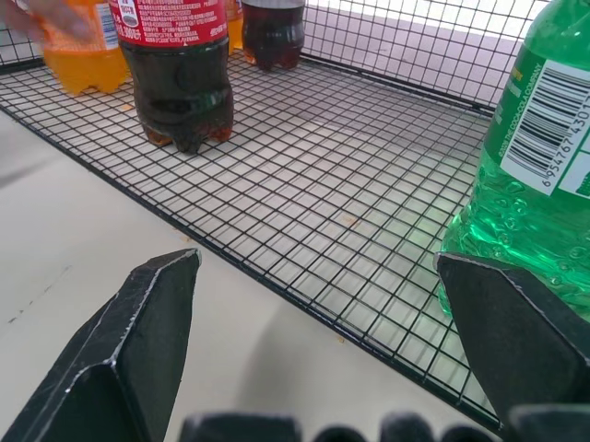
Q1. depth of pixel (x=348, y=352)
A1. 5.5 inches

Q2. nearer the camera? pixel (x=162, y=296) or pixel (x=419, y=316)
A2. pixel (x=162, y=296)

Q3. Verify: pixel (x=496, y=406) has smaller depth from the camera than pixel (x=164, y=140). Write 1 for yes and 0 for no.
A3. 1

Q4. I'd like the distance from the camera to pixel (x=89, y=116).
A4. 11.0 inches

